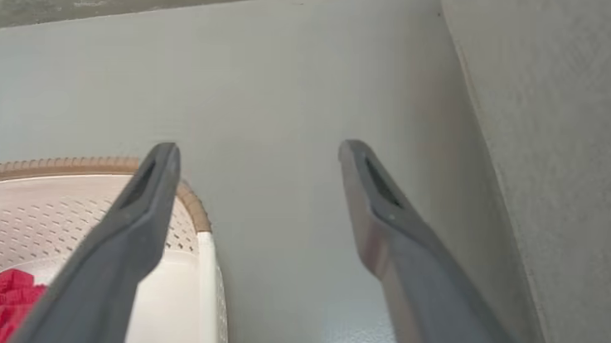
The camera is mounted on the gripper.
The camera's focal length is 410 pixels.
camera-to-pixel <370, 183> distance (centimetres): 9.4
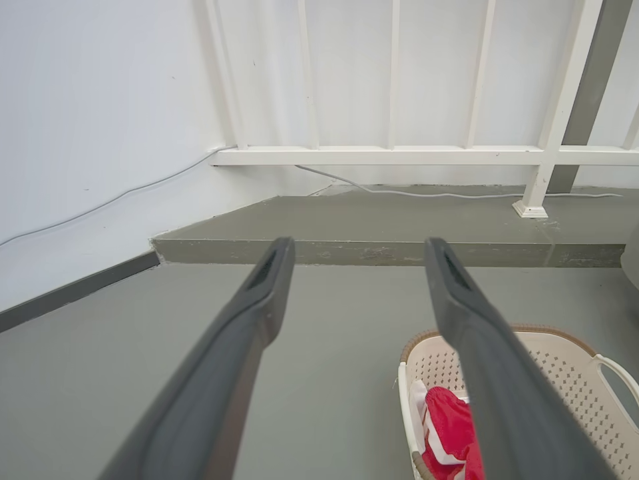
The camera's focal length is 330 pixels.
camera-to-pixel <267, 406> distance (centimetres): 57.2
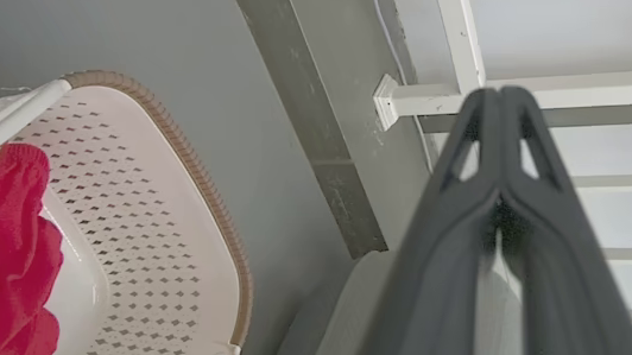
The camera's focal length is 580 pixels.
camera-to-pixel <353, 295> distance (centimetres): 80.6
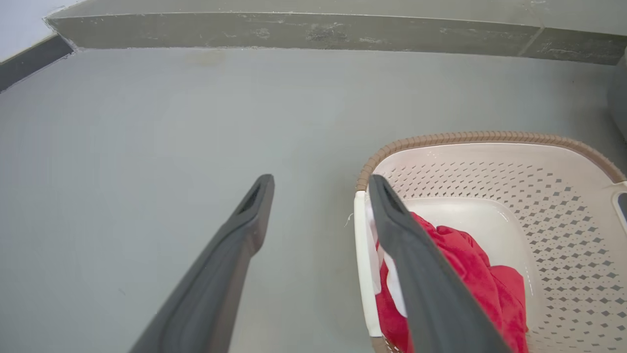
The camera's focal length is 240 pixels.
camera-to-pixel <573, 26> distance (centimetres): 45.3
